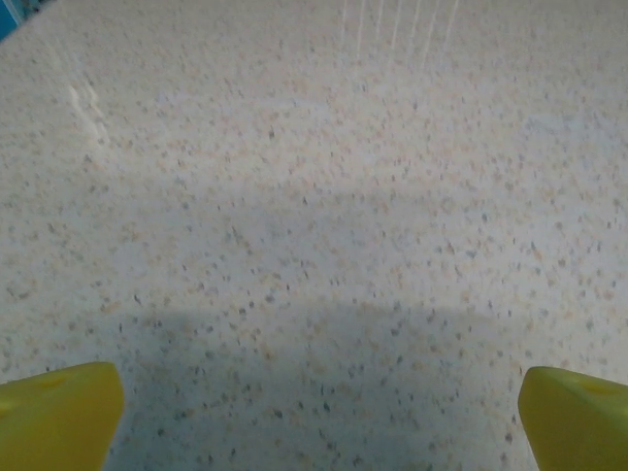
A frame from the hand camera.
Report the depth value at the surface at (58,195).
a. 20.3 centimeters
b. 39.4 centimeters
a
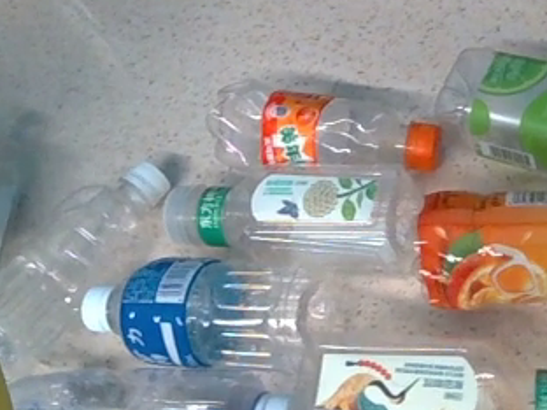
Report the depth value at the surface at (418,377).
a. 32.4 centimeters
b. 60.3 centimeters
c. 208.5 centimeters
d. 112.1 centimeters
a
